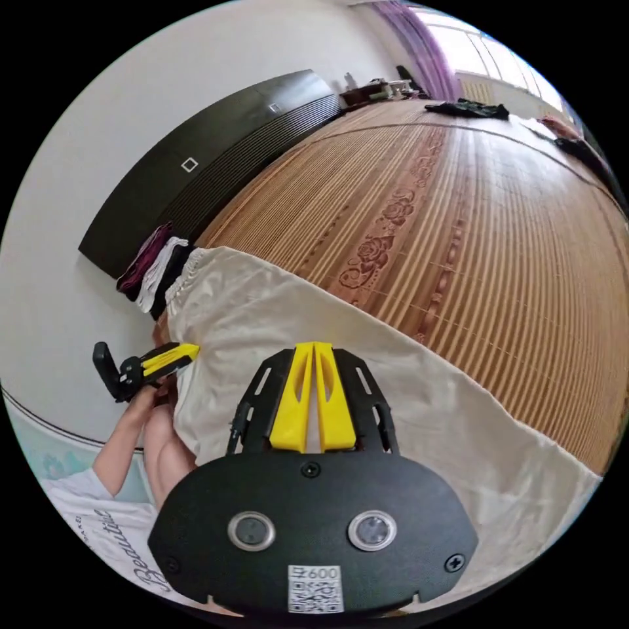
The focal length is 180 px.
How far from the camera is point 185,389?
24.5 centimetres

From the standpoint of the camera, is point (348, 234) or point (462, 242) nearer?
point (462, 242)

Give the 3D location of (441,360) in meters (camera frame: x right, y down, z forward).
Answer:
(0.101, 0.030, 0.126)

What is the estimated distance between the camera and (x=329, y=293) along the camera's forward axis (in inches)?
7.77

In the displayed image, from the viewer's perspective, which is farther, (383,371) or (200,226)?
(200,226)

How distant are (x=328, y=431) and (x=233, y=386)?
0.178 metres

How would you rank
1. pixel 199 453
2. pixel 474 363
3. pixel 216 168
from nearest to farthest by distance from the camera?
pixel 474 363 < pixel 199 453 < pixel 216 168

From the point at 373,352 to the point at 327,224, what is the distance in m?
0.211

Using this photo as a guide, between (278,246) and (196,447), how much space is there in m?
0.333

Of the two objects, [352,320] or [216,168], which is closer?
[352,320]

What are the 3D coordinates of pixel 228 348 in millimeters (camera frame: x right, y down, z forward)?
(-116, 35, 232)

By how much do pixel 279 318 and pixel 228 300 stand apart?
11.9 centimetres

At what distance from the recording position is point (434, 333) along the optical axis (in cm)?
14.2

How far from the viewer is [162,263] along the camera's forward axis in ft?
1.495

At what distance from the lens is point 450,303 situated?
0.143 metres

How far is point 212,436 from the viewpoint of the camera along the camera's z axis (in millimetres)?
183

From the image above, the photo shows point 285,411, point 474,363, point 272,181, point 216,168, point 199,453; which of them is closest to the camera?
point 285,411

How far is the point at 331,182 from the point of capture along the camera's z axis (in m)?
0.317

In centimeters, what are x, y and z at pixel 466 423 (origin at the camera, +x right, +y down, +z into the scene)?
(11.4, 7.5, 9.8)

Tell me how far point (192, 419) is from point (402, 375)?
0.894ft

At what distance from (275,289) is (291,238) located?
0.114 meters

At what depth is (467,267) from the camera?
144mm

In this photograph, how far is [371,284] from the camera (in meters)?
0.189
